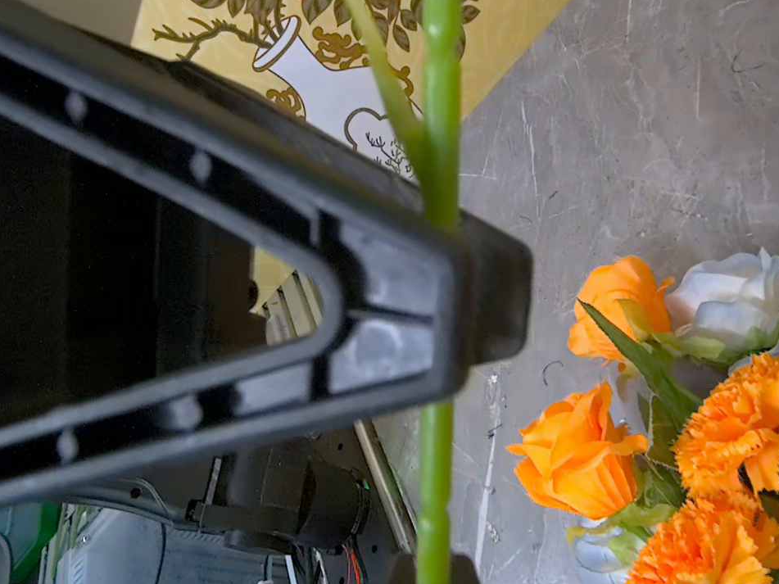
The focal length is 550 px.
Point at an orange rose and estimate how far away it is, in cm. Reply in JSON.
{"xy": [577, 468], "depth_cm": 25.8}
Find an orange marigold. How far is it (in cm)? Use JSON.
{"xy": [713, 554], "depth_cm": 20.5}
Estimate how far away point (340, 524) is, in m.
0.446
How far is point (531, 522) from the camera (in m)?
0.389
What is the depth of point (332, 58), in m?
0.600
